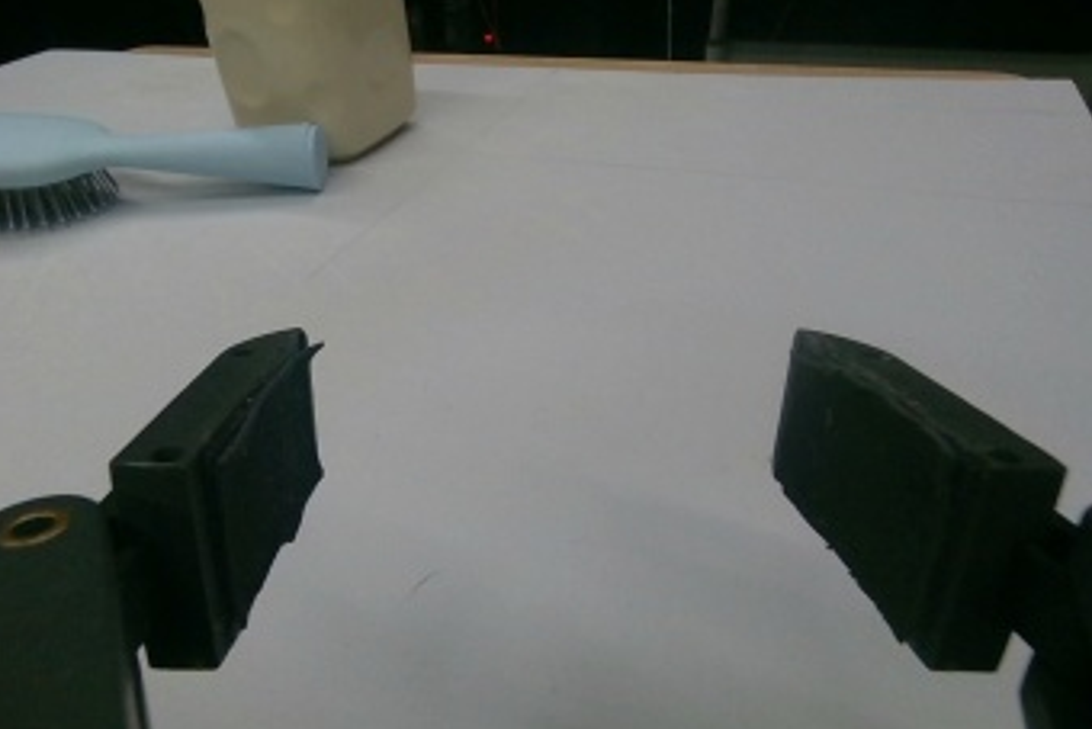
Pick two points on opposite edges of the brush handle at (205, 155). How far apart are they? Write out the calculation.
Physical size ~ 10.7 cm
Edges: (91, 155), (325, 155)
Apparent size = 325 - 91 = 234 px
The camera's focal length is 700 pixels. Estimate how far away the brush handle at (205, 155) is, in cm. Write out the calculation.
Depth = focal length * physical size / apparent size = 700 * 10.7 / 234 = 32.0 cm
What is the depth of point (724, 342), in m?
0.215
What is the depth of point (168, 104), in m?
0.479
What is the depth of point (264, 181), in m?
0.329
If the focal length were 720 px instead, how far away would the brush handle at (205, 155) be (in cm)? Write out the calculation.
Depth = focal length * physical size / apparent size = 720 * 10.7 / 234 = 32.9 cm
